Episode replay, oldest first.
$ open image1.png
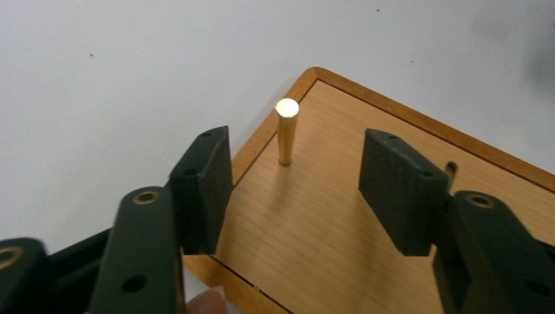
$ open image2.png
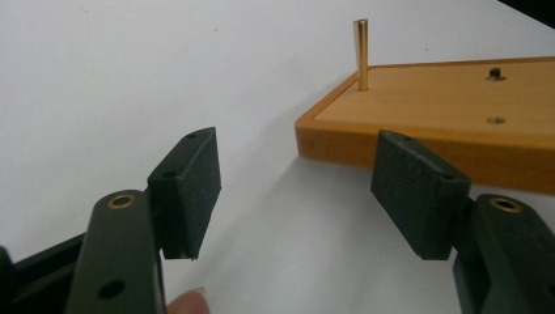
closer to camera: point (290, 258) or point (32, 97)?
Should be point (290, 258).

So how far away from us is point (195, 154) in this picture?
Point (195, 154) sits about 8.1 centimeters away.

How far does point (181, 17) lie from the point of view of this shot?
Around 23.9 centimeters.

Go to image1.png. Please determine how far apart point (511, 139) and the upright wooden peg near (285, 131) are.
14.5 centimeters or so.

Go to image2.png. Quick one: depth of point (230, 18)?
Maybe 25.0 centimeters.

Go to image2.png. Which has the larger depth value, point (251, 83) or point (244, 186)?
That would be point (251, 83).

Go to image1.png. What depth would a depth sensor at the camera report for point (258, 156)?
Somewhere near 13.7 centimeters.

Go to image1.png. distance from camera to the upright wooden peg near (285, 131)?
It's about 11.3 centimeters away.

